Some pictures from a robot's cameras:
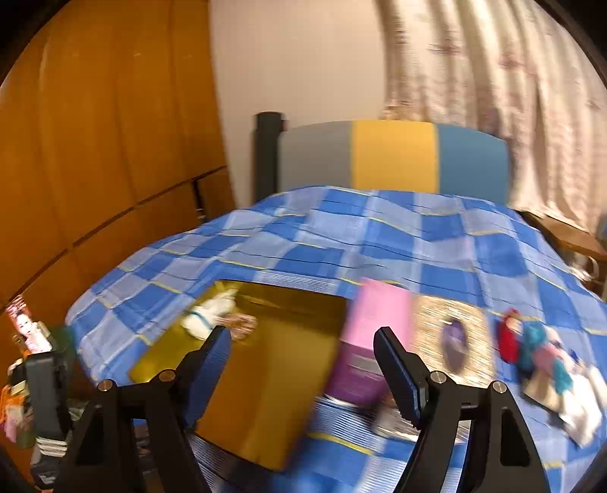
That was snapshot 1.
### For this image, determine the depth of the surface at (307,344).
35.5 cm

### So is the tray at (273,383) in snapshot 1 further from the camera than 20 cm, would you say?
yes

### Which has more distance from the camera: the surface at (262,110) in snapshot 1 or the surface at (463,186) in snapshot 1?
the surface at (262,110) in snapshot 1

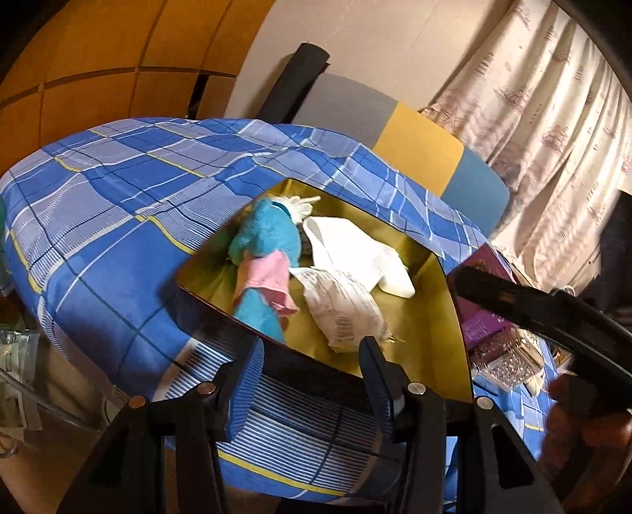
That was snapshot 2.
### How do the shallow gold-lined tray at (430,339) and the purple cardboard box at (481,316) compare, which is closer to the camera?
the purple cardboard box

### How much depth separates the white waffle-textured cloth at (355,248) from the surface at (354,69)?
58.6 cm

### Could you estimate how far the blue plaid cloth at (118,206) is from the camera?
23.0 cm

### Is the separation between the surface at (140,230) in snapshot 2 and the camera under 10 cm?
no

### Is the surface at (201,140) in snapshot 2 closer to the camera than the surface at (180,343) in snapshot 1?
no

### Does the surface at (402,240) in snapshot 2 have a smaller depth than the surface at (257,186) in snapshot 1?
yes

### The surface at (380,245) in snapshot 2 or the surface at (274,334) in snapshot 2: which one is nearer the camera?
the surface at (274,334) in snapshot 2

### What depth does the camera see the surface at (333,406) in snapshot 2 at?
17.9 cm

